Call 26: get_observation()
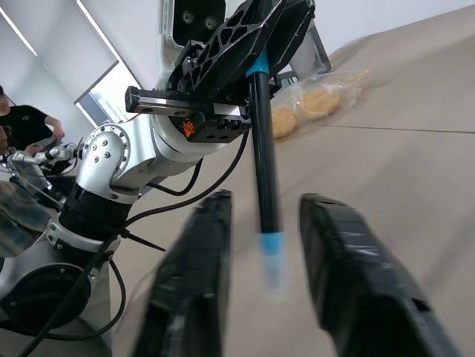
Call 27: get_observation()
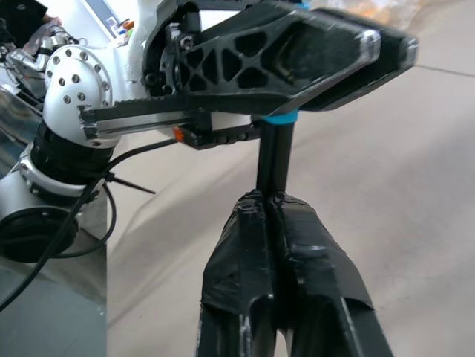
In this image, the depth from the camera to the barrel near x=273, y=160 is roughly 85 millimetres.
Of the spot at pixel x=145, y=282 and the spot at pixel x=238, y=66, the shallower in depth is the spot at pixel x=238, y=66.
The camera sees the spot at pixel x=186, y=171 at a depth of 365 millimetres.
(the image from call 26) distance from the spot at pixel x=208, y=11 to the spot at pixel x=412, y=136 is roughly 237 millimetres
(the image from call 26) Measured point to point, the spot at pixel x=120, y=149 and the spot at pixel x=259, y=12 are 184 millimetres apart.
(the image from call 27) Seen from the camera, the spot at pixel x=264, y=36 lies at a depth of 65 millimetres.
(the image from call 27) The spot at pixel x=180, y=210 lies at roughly 315 millimetres from the camera.
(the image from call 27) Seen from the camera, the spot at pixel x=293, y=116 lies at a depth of 78 millimetres.
